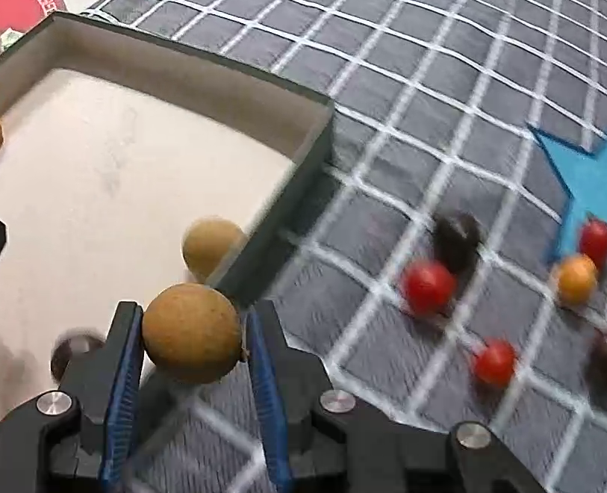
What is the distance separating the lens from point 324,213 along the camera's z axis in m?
0.220

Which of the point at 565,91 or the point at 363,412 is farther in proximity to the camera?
the point at 565,91

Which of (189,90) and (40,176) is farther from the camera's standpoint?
(189,90)

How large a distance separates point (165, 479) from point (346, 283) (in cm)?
11.2

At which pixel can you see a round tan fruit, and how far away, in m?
[193, 331], 0.104 m

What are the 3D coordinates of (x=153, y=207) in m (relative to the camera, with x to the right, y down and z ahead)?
(-0.073, -0.019, 0.216)

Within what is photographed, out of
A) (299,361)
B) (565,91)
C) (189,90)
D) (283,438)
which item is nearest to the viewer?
(283,438)

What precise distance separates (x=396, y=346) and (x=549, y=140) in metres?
0.160

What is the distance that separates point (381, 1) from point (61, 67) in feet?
0.775

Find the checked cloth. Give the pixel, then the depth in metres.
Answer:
(428,49), 0.279 metres

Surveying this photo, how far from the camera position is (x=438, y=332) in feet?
0.640

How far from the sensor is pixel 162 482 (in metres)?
0.161

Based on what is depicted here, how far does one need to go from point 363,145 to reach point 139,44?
14.3cm

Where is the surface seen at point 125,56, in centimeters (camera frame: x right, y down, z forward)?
(-10.6, -11.7, 25.0)

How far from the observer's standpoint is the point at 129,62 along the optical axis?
252mm

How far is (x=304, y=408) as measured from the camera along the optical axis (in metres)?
0.079

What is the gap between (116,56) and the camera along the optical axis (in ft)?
0.831

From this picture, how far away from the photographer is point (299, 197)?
0.221 meters

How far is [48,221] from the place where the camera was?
0.685 feet
